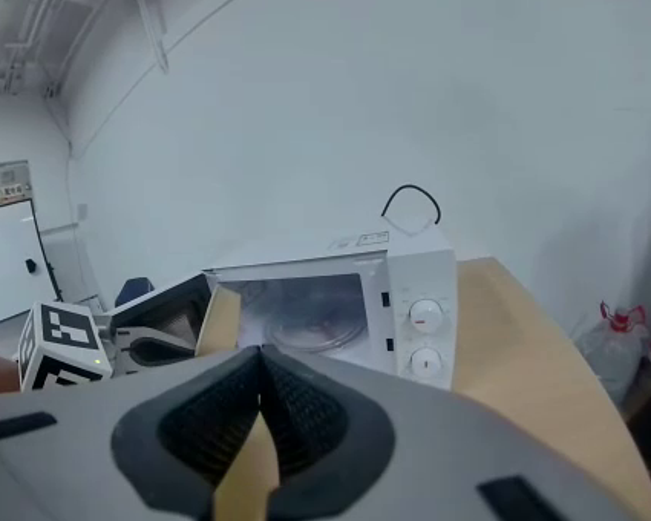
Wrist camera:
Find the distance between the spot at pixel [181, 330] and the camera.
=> 0.36 metres.
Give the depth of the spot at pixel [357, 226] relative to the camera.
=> 0.86 metres.
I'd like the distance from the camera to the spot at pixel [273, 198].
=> 0.90 metres.
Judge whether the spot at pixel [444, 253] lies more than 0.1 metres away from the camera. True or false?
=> True.
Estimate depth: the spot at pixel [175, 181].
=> 0.98 metres.
